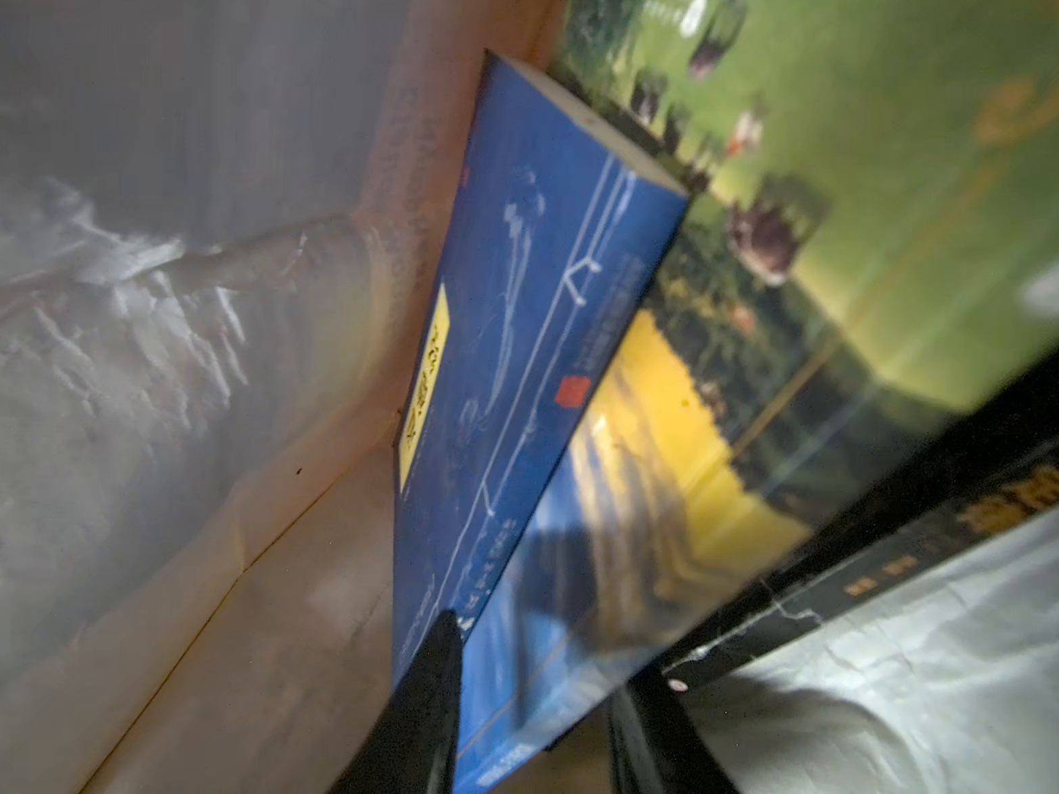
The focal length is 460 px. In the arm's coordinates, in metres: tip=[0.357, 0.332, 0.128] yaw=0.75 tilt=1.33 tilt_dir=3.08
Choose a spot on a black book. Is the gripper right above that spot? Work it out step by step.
Black book: pixel (1009, 487)
Spot straight below the gripper: (526, 638)
Offset right in the picture ≈ 0.045 m
Offset up in the picture ≈ 0.028 m
Picture right, in the arm's axes = (cos(yaw), sin(yaw)) = (cos(0.75), sin(0.75)) = (0.732, 0.682)
Picture up, in the arm's axes = (-sin(yaw), cos(yaw)) = (-0.682, 0.732)
Move = offset right × picture right + offset up × picture up = 0.045 × (0.732, 0.682) + 0.028 × (-0.682, 0.732) = (0.014, 0.051) m
Goal = tip + move = (0.357, 0.332) + (0.014, 0.051) = (0.371, 0.383) m
Distance to move = √(0.014² + 0.051²) = 0.053 m
Lined up (within 0.02 m)? 0.053 ≥ 0.02, so no
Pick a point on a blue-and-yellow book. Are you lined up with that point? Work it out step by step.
Blue-and-yellow book: pixel (620, 543)
Spot straight below the gripper: (526, 638)
Offset right in the picture ≈ 0.035 m
Offset up in the picture ≈ 0.018 m
Picture right, in the arm's axes = (cos(yaw), sin(yaw)) = (cos(0.75), sin(0.75)) = (0.732, 0.682)
Picture up, in the arm's axes = (-sin(yaw), cos(yaw)) = (-0.682, 0.732)
Move = offset right × picture right + offset up × picture up = 0.035 × (0.732, 0.682) + 0.018 × (-0.682, 0.732) = (0.013, 0.037) m
Goal = tip + move = (0.357, 0.332) + (0.013, 0.037) = (0.370, 0.369) m
Distance to move = √(0.013² + 0.037²) = 0.039 m
Lined up (within 0.02 m)? 0.039 ≥ 0.02, so no
